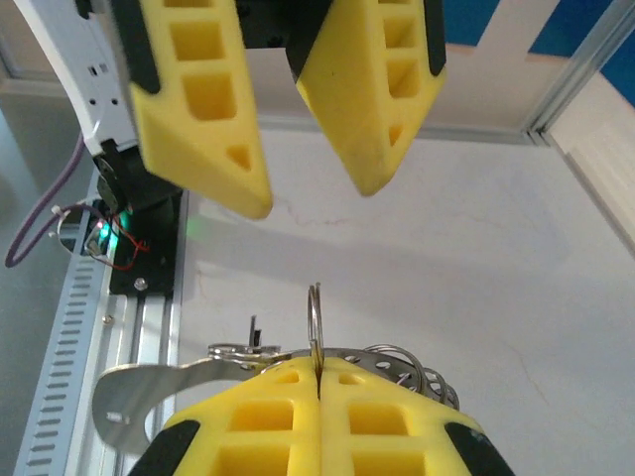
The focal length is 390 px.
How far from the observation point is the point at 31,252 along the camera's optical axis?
1.480ft

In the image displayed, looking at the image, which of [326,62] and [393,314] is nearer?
[326,62]

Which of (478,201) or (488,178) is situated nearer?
(478,201)

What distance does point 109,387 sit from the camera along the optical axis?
0.429 ft

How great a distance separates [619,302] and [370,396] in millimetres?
676

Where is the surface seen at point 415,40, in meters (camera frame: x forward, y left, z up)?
(0.106, -0.027, 0.054)

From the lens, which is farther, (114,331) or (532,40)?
(532,40)

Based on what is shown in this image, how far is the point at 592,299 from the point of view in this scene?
22.45 inches

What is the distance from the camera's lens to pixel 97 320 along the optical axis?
42.0 cm

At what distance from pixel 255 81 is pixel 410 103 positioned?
2.148ft

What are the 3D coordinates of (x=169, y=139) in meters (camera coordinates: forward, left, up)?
(0.085, 0.032, 0.022)

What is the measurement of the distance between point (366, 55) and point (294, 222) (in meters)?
0.449

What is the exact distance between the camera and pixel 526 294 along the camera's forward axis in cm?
55.2

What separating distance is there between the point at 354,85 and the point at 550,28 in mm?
783

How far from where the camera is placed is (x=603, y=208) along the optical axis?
71.8cm

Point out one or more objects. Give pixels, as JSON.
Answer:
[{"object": "keyring", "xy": [315, 309]}]

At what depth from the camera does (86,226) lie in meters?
0.485

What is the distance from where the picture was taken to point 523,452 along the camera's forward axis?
1.382ft
